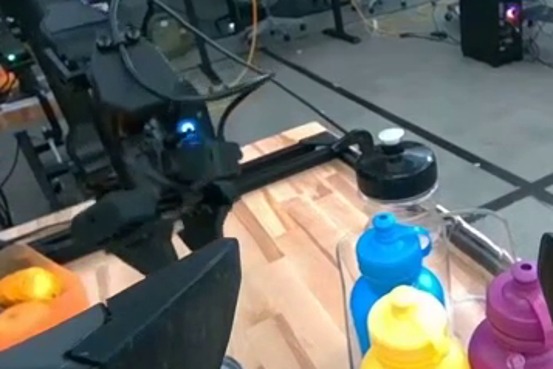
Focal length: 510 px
Operator: Along the direction of approach, how far does the bottles at (406, 344) lie ahead of the tips? Use a full sentence.
Robot: Along the gripper's pointing direction, the bottles at (406, 344) lie ahead of the fingertips by 14.0 centimeters.
Operator: What's the horizontal offset of the bottles at (406, 344) from the tool tip in this view? Use a full sentence.
Robot: The side offset from the fingertips to the bottles at (406, 344) works out to 1.9 centimeters to the right.
Operator: vertical gripper-frame offset to the bottles at (406, 344)? Use a full sentence.
Robot: According to the wrist camera, the bottles at (406, 344) sit relative to the claw's center line at 13.1 centimeters down.
